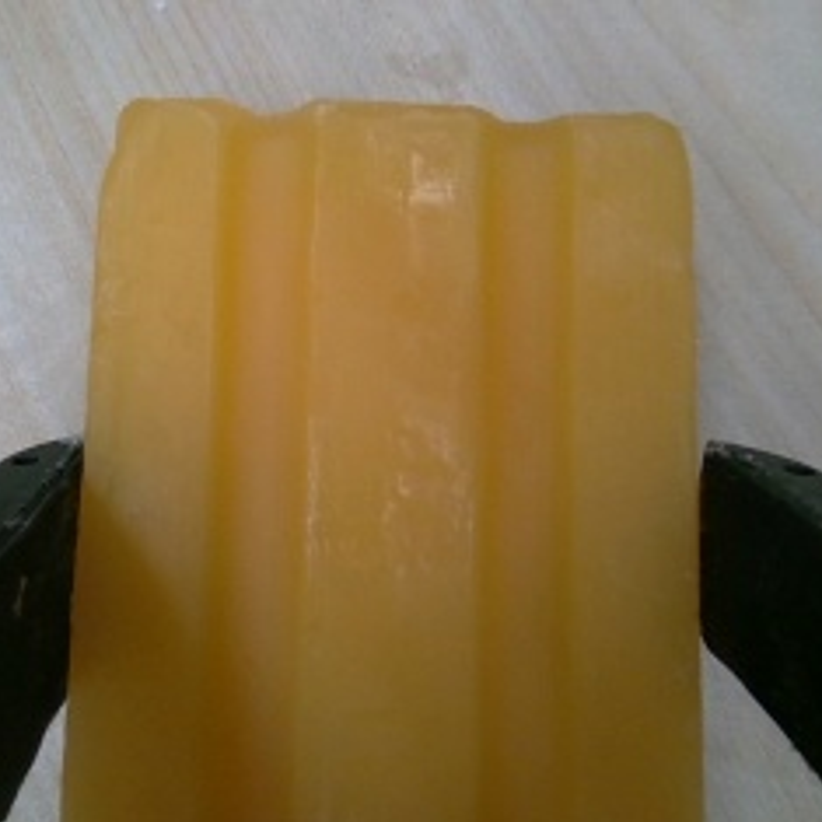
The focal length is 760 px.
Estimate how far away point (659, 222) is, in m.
0.092
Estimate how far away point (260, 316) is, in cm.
9.3
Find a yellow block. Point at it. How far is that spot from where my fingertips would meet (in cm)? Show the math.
Where the fingertips would meet: pixel (380, 463), depth ≈ 11.2 cm
Yellow block: pixel (386, 578), depth ≈ 7.2 cm
Ahead = object depth − fingertip depth = 7.2 − 11.2 = -4.0 cm
Right of the fingertips ≈ -0.3 cm
Down from the fingertips ≈ 0.9 cm
Distance = √(ahead² + right² + down²) = √((-4.0)² + (-0.3)² + 0.9²) = 4.1 cm
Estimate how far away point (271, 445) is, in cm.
7.9
